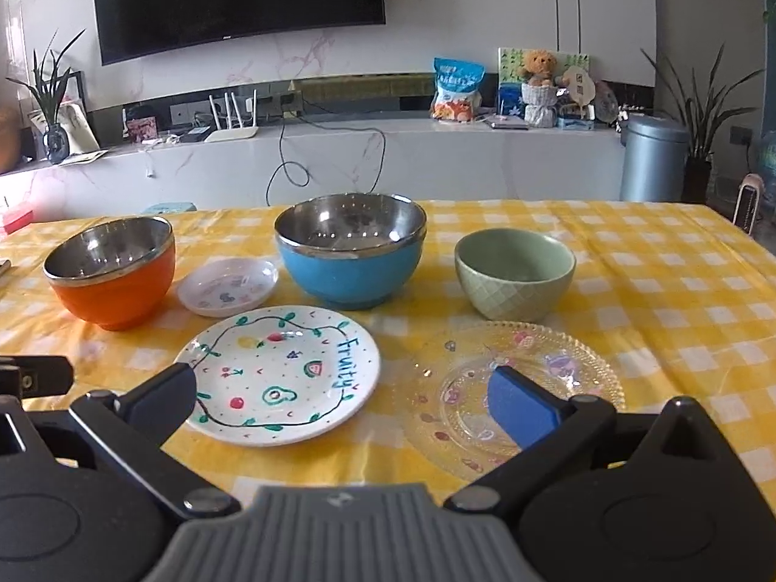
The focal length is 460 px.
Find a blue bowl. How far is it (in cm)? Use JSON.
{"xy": [350, 257], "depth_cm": 32.6}
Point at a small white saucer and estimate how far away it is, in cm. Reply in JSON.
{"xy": [228, 287], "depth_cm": 42.2}
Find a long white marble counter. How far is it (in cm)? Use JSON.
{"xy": [411, 160], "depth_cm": 155.0}
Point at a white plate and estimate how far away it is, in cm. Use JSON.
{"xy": [278, 376], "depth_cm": 30.3}
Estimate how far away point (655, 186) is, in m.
1.26
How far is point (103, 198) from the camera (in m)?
1.74
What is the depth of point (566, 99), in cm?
151.2
